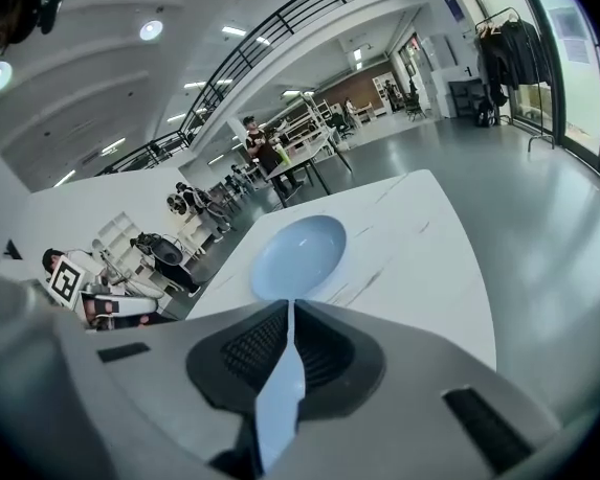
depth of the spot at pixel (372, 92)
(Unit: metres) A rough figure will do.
Maybe 3.54m.

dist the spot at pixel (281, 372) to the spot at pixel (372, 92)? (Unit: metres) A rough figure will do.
Around 6.28m.

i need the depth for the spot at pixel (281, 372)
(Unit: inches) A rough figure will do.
Looks like 8in.

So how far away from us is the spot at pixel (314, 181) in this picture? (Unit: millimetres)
Around 2927mm.

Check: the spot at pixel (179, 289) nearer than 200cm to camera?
no

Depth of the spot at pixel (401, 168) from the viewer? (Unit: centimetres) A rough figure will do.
The spot at pixel (401, 168) sits about 175cm away.

